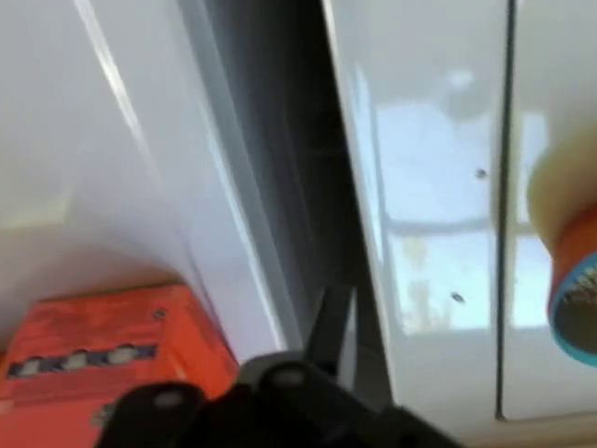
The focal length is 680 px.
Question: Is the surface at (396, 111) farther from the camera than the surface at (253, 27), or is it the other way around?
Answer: the surface at (253, 27)

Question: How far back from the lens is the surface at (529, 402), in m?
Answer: 0.538 m

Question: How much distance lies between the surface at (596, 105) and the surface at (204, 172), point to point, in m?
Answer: 0.224 m

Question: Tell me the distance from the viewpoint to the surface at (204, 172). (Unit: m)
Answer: 0.409 m

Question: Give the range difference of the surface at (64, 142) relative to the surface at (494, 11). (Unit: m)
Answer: 0.096 m

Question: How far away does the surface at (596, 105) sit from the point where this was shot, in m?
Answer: 0.338 m

